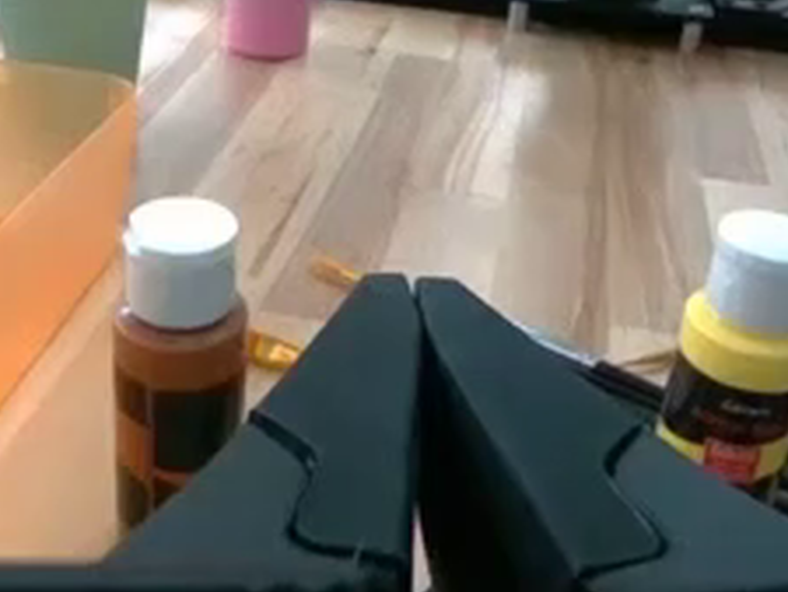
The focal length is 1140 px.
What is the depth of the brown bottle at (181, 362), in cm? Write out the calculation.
Actual span ≈ 3.0 cm
Endpoints: (117, 362), (243, 362)
Span in pixels = 243 - 117 = 126 px
Depth = focal length × actual span / span in pixels = 1140 × 3.0 / 126 = 27.1 cm
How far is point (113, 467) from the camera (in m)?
0.322
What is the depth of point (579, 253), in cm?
44.8
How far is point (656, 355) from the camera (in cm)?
39.5
